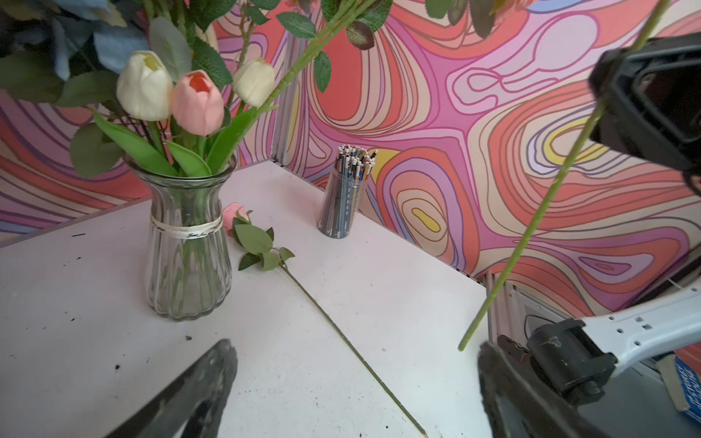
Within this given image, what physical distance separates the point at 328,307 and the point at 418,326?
0.569 feet

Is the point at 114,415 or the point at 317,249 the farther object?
the point at 317,249

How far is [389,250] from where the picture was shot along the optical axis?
61.0 centimetres

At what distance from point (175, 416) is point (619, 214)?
0.77 m

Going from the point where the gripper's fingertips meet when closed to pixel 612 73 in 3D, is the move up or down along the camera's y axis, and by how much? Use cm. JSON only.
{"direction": "up", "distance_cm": 12.4}

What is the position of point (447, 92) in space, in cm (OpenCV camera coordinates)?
(22.2, -26.6, 56.7)

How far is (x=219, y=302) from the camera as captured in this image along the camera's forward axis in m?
0.35

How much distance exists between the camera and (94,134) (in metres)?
0.24

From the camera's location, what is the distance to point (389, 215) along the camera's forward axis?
0.76m

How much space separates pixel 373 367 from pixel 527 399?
1.142 feet

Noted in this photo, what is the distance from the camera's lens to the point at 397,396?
13.77 inches

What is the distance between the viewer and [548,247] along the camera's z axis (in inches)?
23.61

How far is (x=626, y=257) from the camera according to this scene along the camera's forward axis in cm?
54.3

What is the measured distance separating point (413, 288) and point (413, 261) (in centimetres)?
8.7

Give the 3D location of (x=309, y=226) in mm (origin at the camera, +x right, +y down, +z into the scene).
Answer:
(-100, 25, 579)

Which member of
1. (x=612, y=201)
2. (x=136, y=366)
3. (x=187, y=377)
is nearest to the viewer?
(x=187, y=377)

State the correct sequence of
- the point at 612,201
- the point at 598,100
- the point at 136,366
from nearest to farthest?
the point at 598,100 < the point at 136,366 < the point at 612,201

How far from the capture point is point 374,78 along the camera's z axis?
62.4cm

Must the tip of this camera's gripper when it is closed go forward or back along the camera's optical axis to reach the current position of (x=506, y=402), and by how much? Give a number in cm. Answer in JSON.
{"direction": "back", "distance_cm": 2.2}

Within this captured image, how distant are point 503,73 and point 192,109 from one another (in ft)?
1.92

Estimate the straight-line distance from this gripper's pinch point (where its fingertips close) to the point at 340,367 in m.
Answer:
0.30

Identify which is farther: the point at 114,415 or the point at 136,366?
the point at 136,366

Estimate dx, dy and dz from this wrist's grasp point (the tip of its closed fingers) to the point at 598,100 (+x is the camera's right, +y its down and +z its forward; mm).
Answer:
(146, -114, 50)

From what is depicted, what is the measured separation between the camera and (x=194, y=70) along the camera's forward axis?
0.18 m

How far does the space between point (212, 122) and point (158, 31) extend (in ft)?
0.19

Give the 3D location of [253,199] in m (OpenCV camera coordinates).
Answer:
(-0.239, -0.036, 0.592)

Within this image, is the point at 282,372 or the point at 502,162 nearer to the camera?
the point at 282,372
